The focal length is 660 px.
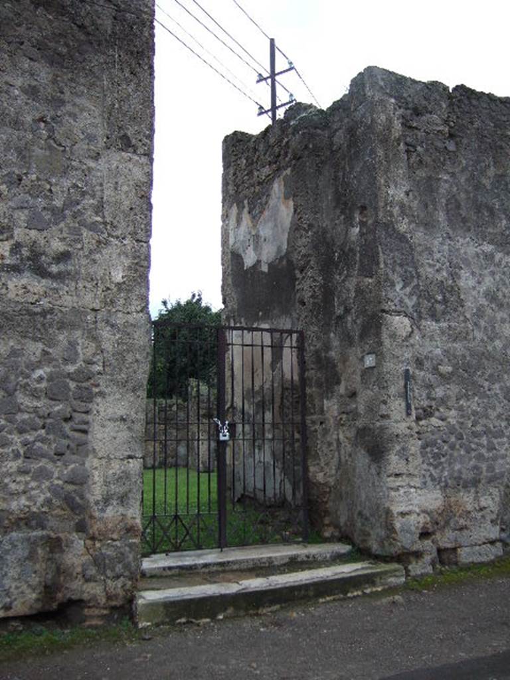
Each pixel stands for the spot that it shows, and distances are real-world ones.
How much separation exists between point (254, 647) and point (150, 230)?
10.9 ft

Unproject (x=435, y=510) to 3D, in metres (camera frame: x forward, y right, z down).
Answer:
(6.46, 1.77, 1.67)

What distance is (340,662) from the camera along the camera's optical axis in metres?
4.31

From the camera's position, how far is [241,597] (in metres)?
5.18

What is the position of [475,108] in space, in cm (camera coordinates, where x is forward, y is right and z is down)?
(749, 250, -263)

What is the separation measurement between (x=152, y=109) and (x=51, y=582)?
3850 mm

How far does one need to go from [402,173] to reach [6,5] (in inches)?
155

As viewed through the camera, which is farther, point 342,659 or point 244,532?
point 244,532

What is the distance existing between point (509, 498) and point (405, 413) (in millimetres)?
1765

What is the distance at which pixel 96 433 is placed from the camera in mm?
5051

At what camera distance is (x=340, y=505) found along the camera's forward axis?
6875 mm

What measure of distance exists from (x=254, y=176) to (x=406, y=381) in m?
3.68

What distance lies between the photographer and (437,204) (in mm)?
7055

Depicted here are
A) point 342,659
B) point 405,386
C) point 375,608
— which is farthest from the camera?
point 405,386

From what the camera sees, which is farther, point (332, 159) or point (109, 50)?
point (332, 159)

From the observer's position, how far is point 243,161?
29.3 feet

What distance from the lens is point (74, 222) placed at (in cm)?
521

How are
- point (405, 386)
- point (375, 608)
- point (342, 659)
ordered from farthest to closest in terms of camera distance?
point (405, 386) > point (375, 608) > point (342, 659)

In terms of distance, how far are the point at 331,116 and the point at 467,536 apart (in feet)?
15.9

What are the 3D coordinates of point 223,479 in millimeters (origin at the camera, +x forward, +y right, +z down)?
(6453, -309, 1370)

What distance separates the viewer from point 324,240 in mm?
7398

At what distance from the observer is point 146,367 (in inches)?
210
